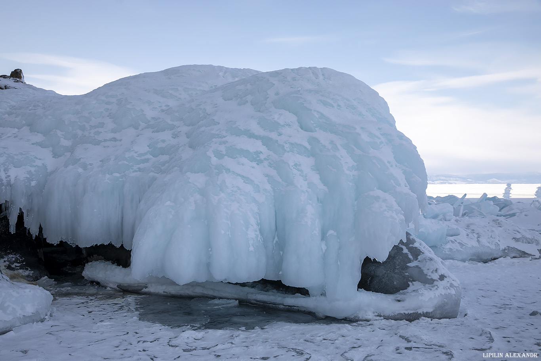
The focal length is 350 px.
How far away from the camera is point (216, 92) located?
17.7 ft

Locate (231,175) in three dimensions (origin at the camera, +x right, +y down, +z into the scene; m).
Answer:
(-0.43, -0.06, 3.86)

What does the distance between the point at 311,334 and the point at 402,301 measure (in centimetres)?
120

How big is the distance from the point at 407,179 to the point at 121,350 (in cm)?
333

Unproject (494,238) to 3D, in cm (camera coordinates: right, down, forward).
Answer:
(513, 133, 814)

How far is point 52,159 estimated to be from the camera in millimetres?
5129

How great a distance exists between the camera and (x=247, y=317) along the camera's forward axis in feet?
12.4

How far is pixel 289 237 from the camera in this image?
11.9 feet

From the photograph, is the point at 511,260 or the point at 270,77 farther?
the point at 511,260

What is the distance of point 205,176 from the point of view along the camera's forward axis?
391 cm

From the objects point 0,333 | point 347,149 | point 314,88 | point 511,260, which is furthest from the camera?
point 511,260

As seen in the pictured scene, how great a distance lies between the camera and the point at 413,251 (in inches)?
180

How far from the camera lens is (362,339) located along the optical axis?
10.2 feet

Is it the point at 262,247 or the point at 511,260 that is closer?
the point at 262,247

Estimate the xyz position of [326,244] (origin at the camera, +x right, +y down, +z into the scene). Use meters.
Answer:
(0.58, 0.66, 3.69)

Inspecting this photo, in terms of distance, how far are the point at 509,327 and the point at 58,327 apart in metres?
4.24

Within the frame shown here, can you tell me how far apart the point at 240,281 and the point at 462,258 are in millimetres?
6141

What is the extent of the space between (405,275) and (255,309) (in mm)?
1831

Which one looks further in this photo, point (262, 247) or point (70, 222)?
point (70, 222)

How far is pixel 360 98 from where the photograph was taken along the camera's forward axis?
4.84 meters

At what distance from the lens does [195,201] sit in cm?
373

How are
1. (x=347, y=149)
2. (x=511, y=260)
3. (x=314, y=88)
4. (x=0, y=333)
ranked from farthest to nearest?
1. (x=511, y=260)
2. (x=314, y=88)
3. (x=347, y=149)
4. (x=0, y=333)

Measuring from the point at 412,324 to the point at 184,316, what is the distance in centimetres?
236
